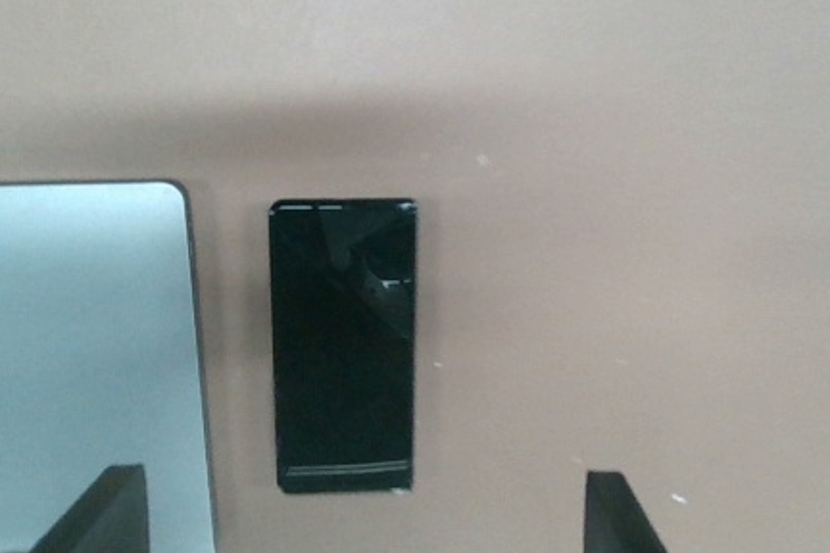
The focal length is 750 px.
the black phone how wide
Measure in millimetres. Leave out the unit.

70

